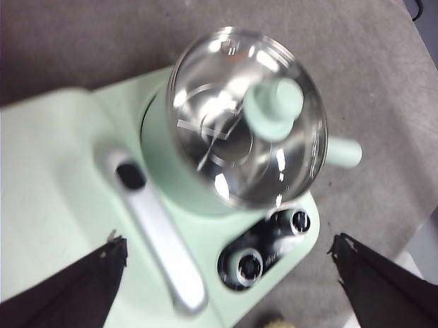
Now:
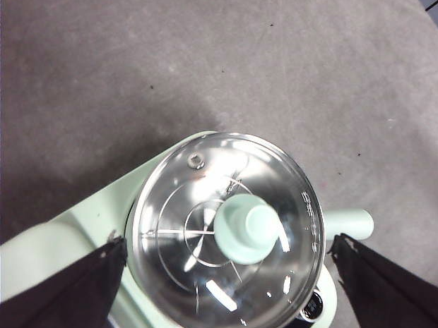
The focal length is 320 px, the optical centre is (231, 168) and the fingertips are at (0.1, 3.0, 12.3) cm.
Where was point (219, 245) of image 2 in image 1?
[248, 121]
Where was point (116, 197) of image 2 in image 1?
[136, 93]
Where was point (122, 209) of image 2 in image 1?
[140, 106]
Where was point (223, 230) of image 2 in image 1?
[252, 106]
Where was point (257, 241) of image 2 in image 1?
[287, 110]
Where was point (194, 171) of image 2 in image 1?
[225, 58]
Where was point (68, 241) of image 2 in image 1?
[98, 116]
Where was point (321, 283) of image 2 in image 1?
[309, 206]
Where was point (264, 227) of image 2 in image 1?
[294, 96]
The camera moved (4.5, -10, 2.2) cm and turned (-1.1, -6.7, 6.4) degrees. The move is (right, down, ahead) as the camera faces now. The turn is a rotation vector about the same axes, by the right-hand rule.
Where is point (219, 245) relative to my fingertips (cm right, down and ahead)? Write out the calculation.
Same point in image 1: (248, 121)
Lens distortion: small
Without the rotation = (248, 121) rotated by (1.1, 6.7, -6.4) degrees = (280, 110)
Shift in y = 110 - 245 = -135 px
Pixels from centre = 110 - 168 = -58 px
Depth = (focal length * move down - pixels from centre * move ahead) / shift = (320 * (-10) - (-58) * 2.2) / (-135) = (-3200 - (-127.6)) / (-135) = -3072.4 / (-135) = 22.8 cm
Right of the camera = (x - centre x) * depth / focal length = (219 - 231) * 22.8 / 320 = -0.9 cm
Down from the camera = (y - centre y) * depth / focal length = (245 - 168) * 22.8 / 320 = 5.5 cm
Offset = (right, down, depth) - fingertips = (-0.9, 5.5, 22.8) - (0.1, 3.0, 12.3) = (-1.0, 2.5, 10.5) cm
If I closed now, would that point be between the fingertips? no
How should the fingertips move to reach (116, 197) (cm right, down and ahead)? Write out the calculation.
Same point in image 1: (136, 93)
Lens distortion: small
Without the rotation = (136, 93) rotated by (1.1, 6.7, -6.4) degrees = (167, 97)
Shift in y = 97 - 197 = -100 px
Pixels from centre = 97 - 168 = -71 px
Depth = (focal length * move down - pixels from centre * move ahead) / shift = (320 * (-10) - (-71) * 2.2) / (-100) = (-3200 - (-156.2)) / (-100) = -3043.8 / (-100) = 30.4 cm
Right of the camera = (x - centre x) * depth / focal length = (116 - 231) * 30.4 / 320 = -10.9 cm
Down from the camera = (y - centre y) * depth / focal length = (197 - 168) * 30.4 / 320 = 2.8 cm
Offset = (right, down, depth) - fingertips = (-10.9, 2.8, 30.4) - (0.1, 3.0, 12.3) = (-11.0, -0.2, 18.1) cm
If I closed now, would that point be between the fingertips? no
